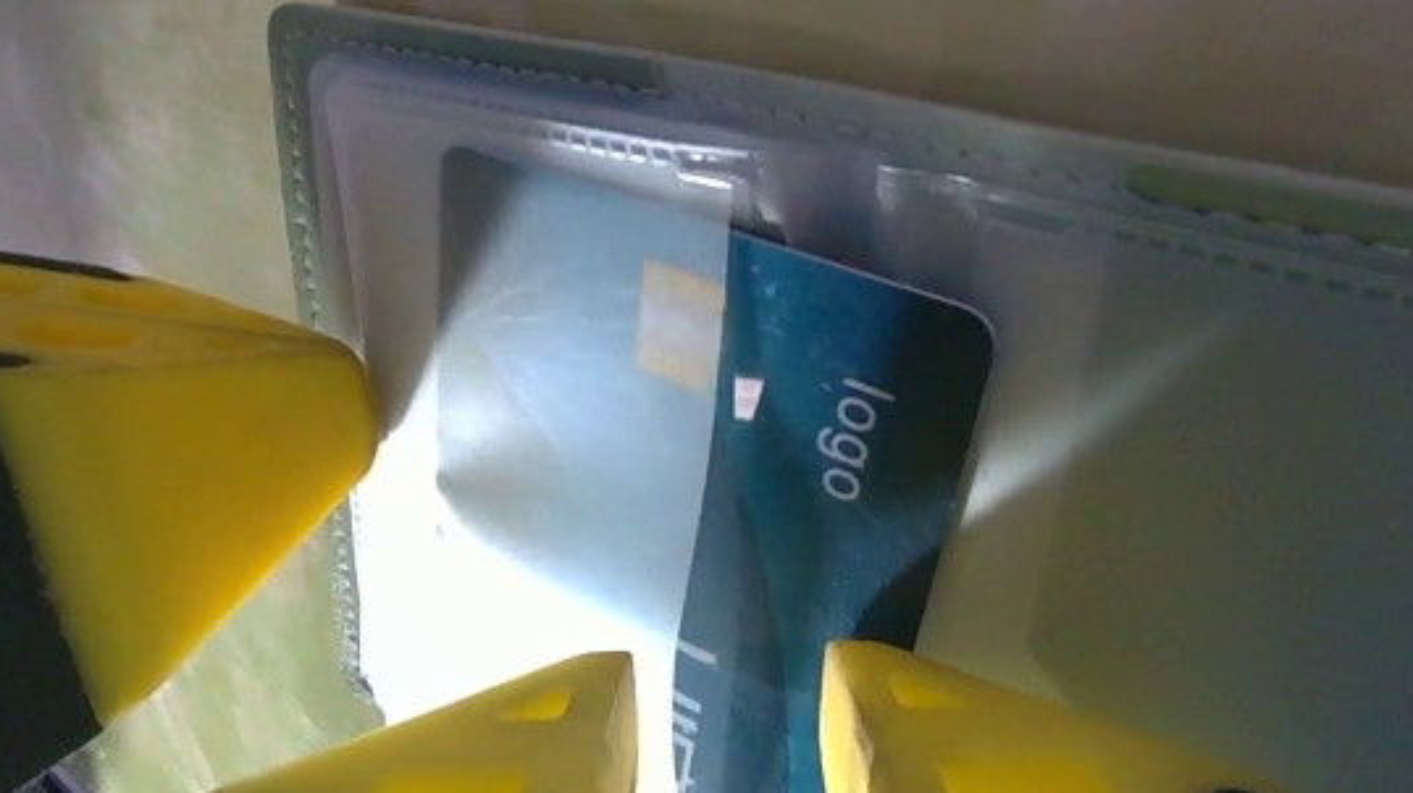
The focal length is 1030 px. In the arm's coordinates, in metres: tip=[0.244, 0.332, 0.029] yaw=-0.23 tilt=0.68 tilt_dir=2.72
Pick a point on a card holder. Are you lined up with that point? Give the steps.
Card holder: at (1338, 227)
Spot straight below the gripper: (777, 656)
Offset right in the image ~ 0.040 m
Offset up in the image ~ 0.046 m
Image right, in the arm's axes = (cos(yaw), sin(yaw)) = (cos(-0.23), sin(-0.23)) = (0.974, -0.228)
Image up, in the arm's axes = (-sin(yaw), cos(yaw)) = (0.228, 0.974)
Move = offset right * image right + offset up * image up = 0.040 * (0.974, -0.228) + 0.046 * (0.228, 0.974) = (0.049, 0.036) m
Target = tip + move = (0.244, 0.332) + (0.049, 0.036) = (0.293, 0.368) m
Distance to move = sqrt(0.049**2 + 0.036**2) = 0.061 m
Lined up (within 0.02 m)? 0.061 >= 0.02, so no
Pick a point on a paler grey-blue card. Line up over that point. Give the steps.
Paler grey-blue card: at (555, 358)
Spot straight below the gripper: (777, 656)
Offset right in the image ~ -0.027 m
Offset up in the image ~ 0.024 m
Image right, in the arm's axes = (cos(yaw), sin(yaw)) = (cos(-0.23), sin(-0.23)) = (0.974, -0.228)
Image up, in the arm's axes = (-sin(yaw), cos(yaw)) = (0.228, 0.974)
Move = offset right * image right + offset up * image up = -0.027 * (0.974, -0.228) + 0.024 * (0.228, 0.974) = (-0.021, 0.030) m
Target = tip + move = (0.244, 0.332) + (-0.021, 0.030) = (0.223, 0.362) m
Distance to move = sqrt((-0.021)**2 + 0.030**2) = 0.037 m
Lined up to begin with (within 0.02 m)? 0.037 >= 0.02, so no
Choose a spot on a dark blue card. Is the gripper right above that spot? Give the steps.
Dark blue card: at (852, 455)
Spot straight below the gripper: (777, 656)
Offset right in the image ~ 0.008 m
Offset up in the image ~ 0.023 m
Image right, in the arm's axes = (cos(yaw), sin(yaw)) = (cos(-0.23), sin(-0.23)) = (0.974, -0.228)
Image up, in the arm's axes = (-sin(yaw), cos(yaw)) = (0.228, 0.974)
Move = offset right * image right + offset up * image up = 0.008 * (0.974, -0.228) + 0.023 * (0.228, 0.974) = (0.013, 0.021) m
Target = tip + move = (0.244, 0.332) + (0.013, 0.021) = (0.257, 0.353) m
Distance to move = sqrt(0.013**2 + 0.021**2) = 0.025 m
Lined up (within 0.02 m)? 0.025 >= 0.02, so no
